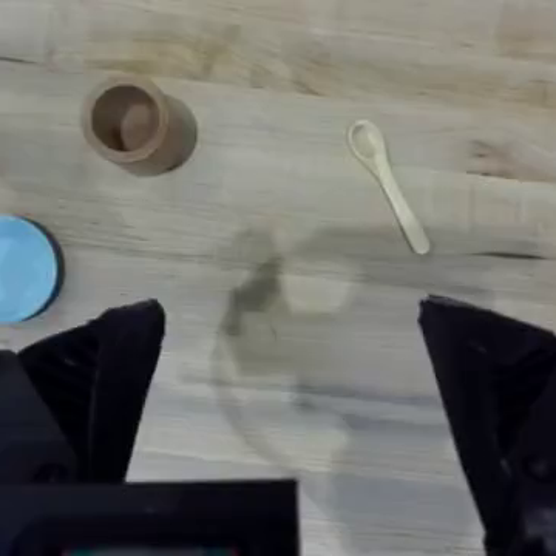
In reality, the brown cup is 54 millimeters wide.
The real-world length of the brown cup comes to approximately 79 millimeters.
